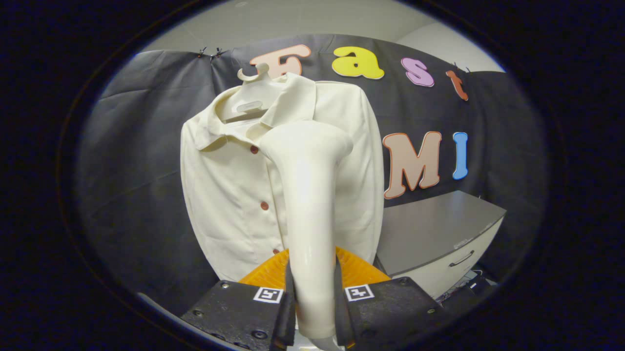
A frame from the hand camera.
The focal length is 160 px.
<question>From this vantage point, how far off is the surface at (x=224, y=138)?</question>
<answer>8.9 inches.</answer>
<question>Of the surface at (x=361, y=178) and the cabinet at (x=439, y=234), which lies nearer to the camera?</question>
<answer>The surface at (x=361, y=178).</answer>
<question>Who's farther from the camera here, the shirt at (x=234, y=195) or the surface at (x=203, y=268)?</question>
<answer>The surface at (x=203, y=268).</answer>
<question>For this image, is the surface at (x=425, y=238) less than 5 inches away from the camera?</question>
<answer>No.</answer>
